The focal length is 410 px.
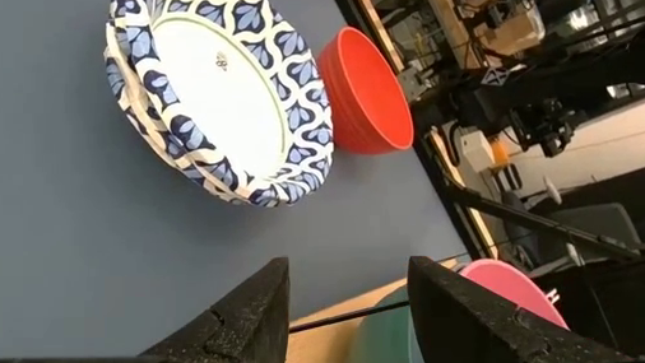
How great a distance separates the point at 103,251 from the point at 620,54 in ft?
1.86

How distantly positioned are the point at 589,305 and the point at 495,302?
73.4cm

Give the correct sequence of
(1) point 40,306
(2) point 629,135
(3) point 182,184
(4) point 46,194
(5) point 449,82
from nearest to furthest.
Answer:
(1) point 40,306 → (4) point 46,194 → (3) point 182,184 → (5) point 449,82 → (2) point 629,135

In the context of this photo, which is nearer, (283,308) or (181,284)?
(283,308)

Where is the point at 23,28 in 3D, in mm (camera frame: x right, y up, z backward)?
(-175, 89, -240)

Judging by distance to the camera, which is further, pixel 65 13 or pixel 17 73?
pixel 65 13

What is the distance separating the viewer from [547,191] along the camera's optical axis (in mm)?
3546

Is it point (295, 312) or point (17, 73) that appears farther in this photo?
point (295, 312)

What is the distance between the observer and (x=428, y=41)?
296.2 centimetres

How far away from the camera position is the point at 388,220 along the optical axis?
0.53 metres

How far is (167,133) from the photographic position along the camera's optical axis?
22.5 cm

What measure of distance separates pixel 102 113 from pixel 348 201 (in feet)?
0.91

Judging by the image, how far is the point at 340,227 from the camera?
43.7 centimetres

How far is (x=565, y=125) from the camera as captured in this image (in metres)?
1.83

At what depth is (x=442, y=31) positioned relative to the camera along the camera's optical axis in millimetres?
1800

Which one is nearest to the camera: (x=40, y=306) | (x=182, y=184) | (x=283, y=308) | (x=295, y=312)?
(x=283, y=308)

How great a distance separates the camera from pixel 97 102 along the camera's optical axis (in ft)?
0.85

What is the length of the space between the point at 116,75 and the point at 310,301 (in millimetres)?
229

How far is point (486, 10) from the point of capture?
1.80m

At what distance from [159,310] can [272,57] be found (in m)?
0.22

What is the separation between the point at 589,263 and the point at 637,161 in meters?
3.36

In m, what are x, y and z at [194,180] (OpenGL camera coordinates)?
(-0.076, 0.001, -0.243)

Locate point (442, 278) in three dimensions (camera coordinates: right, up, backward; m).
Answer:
(0.026, -0.021, -0.089)
